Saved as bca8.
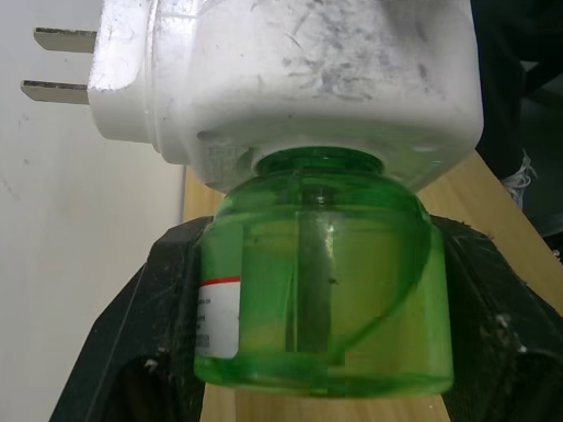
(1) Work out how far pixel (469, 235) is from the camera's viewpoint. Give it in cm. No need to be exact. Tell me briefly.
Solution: In this image, the depth of pixel (469, 235) is roughly 8 centimetres.
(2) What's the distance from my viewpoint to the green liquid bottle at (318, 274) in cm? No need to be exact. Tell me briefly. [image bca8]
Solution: The green liquid bottle at (318, 274) is at a depth of 6 centimetres.
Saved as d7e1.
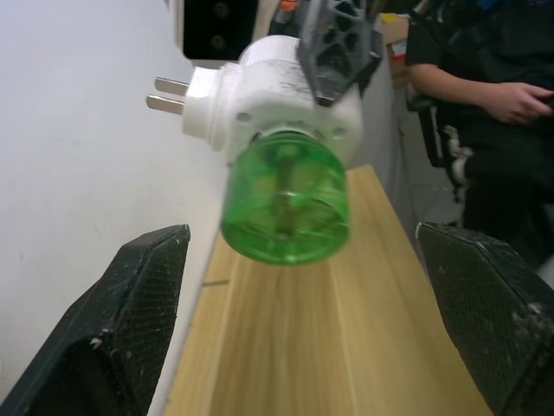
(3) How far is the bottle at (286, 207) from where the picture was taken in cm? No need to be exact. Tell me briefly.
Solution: The bottle at (286, 207) has a depth from the camera of 10 centimetres.
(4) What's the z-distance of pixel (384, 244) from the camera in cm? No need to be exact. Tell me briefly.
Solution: Relative to the camera, pixel (384, 244) sits at a depth of 45 centimetres.
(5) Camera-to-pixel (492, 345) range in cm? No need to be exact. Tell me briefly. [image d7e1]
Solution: Pixel (492, 345) lies at roughly 7 centimetres from the camera.
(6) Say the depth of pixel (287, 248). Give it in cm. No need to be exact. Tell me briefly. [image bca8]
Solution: The distance between the lens and pixel (287, 248) is 6 centimetres.
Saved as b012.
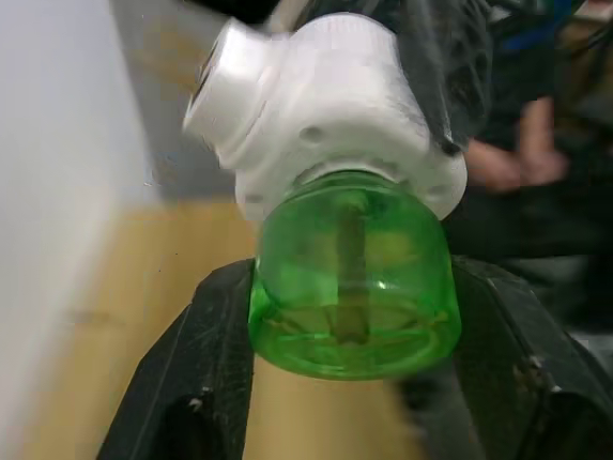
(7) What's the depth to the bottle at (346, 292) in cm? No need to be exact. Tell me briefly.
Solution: The camera is separated from the bottle at (346, 292) by 7 centimetres.
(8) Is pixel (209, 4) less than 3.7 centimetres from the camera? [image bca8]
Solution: nope
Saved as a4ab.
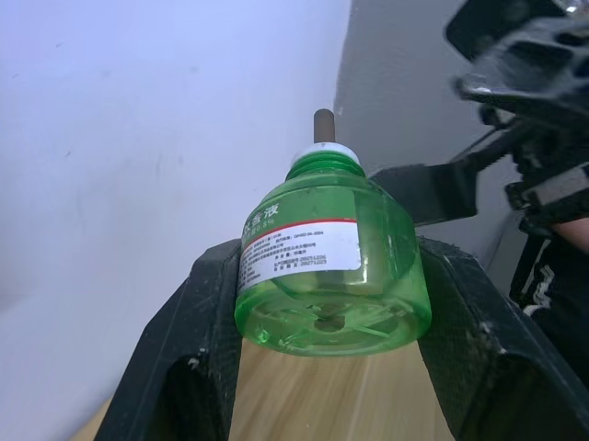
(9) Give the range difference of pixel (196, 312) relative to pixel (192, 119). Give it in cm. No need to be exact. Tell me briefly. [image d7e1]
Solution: The additional distance from the camera to pixel (196, 312), beyond pixel (192, 119), is 33 centimetres.
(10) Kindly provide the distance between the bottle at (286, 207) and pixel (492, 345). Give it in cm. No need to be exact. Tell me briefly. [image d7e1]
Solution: Measured point to point, the bottle at (286, 207) and pixel (492, 345) are 6 centimetres apart.
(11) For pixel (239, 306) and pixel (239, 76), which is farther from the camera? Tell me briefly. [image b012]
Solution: Of pixel (239, 306) and pixel (239, 76), the one with the larger depth is pixel (239, 76).
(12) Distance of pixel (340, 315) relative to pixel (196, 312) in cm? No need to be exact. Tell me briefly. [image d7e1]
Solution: Pixel (196, 312) and pixel (340, 315) sit about 19 centimetres from each other.
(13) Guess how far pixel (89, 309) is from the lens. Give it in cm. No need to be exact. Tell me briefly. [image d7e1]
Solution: Along the camera's viewing axis, pixel (89, 309) is 6 centimetres out.
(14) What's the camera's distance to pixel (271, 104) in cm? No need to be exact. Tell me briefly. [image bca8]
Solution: The camera sees pixel (271, 104) at a depth of 6 centimetres.
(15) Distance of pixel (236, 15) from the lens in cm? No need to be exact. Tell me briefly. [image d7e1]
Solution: The z-distance from the camera to pixel (236, 15) is 17 centimetres.
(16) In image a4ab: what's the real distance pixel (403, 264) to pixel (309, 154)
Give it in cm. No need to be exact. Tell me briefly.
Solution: A string stretched from pixel (403, 264) to pixel (309, 154) would measure 4 centimetres.
